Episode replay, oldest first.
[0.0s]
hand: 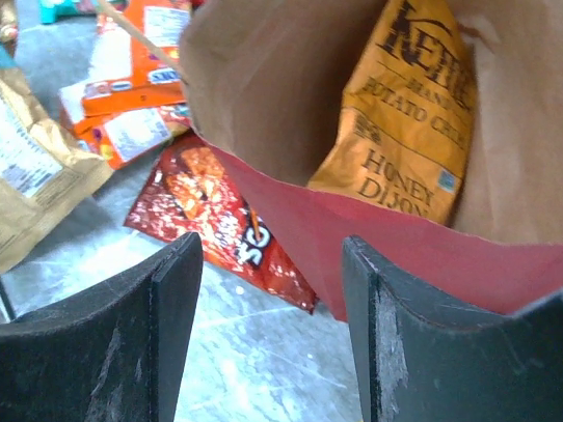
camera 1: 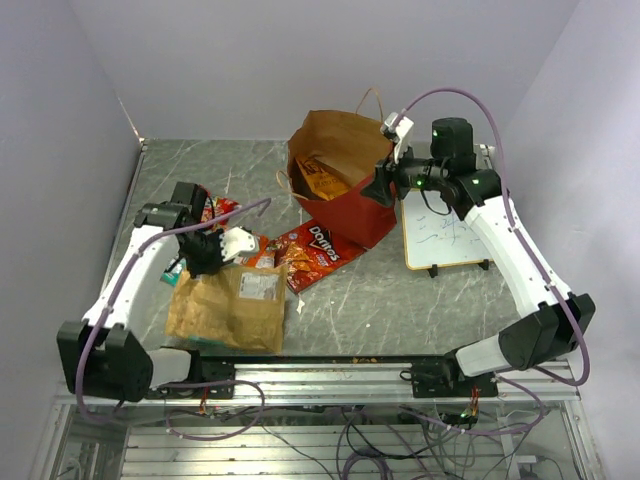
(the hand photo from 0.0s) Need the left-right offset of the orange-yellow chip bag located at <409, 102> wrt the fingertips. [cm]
Close to 11.8 cm right.
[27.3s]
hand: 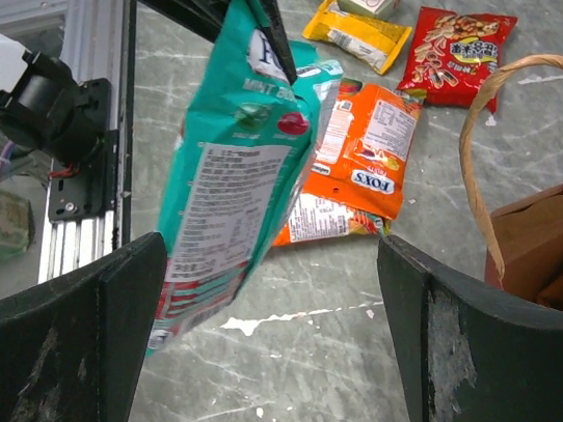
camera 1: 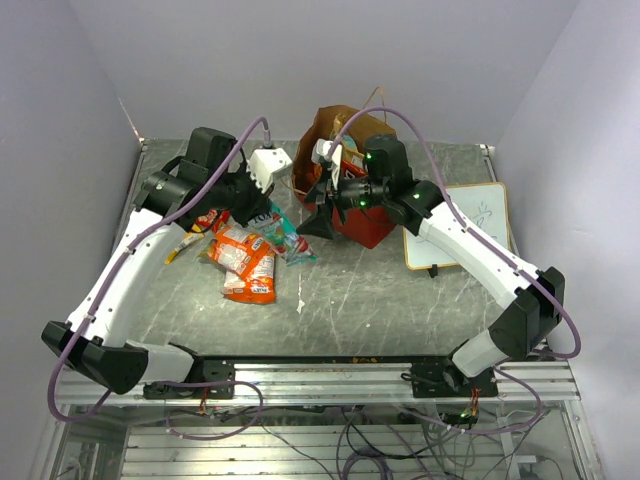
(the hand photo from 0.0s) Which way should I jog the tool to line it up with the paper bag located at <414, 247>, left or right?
Pretty sure it's right.
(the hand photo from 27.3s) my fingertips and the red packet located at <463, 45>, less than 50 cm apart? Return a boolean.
True
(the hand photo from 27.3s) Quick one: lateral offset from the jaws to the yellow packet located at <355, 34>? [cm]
8.7 cm right to line up with the yellow packet located at <355, 34>.
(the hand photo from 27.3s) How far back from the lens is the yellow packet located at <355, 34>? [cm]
Estimated at 50.6 cm.
